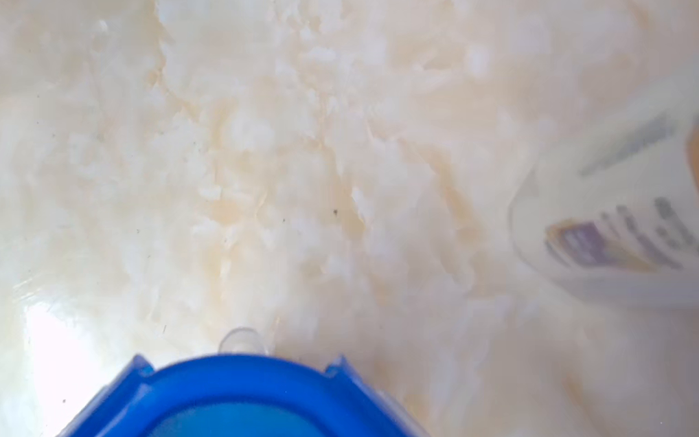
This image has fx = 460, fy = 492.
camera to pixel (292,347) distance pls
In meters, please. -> Estimated at 0.221 meters.
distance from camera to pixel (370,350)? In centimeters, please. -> 22.7 centimeters, roughly.
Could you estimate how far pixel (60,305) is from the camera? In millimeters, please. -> Approximately 205 millimeters.
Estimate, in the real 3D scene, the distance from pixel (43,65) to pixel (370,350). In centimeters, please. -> roughly 22.5 centimeters
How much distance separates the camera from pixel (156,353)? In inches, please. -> Depth: 8.2 inches.
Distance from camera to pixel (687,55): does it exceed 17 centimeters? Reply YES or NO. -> YES.
